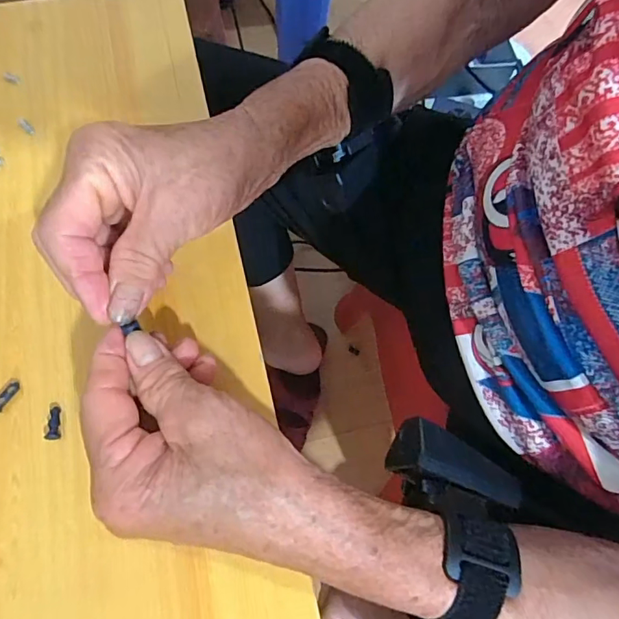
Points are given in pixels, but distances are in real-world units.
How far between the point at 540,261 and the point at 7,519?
0.939ft

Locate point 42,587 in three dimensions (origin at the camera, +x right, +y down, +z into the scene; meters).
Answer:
(-0.122, 0.127, 0.224)

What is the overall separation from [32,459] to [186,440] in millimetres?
107

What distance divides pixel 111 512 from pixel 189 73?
11.75 inches

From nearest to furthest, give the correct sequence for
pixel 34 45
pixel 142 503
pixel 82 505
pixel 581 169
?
pixel 142 503 < pixel 581 169 < pixel 82 505 < pixel 34 45

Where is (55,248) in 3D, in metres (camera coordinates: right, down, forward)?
(-0.109, -0.026, 0.208)

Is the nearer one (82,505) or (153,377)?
(153,377)

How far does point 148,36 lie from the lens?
0.37 m

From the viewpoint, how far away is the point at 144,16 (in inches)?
14.85

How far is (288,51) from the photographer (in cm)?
97.2

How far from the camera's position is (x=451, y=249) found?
1.024 feet

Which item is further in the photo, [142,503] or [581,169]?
[581,169]

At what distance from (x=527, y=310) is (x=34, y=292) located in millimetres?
273

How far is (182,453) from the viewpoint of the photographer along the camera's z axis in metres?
0.19

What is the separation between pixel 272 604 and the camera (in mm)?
226

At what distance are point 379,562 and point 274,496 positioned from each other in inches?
1.98

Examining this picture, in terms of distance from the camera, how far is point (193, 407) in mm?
198

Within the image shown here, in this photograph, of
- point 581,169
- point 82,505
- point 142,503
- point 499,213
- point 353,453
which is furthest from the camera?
point 353,453

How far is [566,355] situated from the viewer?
0.775 feet

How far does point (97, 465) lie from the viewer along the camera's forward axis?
18.9 centimetres

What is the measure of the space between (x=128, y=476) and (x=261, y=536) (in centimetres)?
5.5

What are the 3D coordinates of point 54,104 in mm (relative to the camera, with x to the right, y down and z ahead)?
(-179, -144, 341)

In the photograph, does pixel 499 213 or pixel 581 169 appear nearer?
pixel 581 169
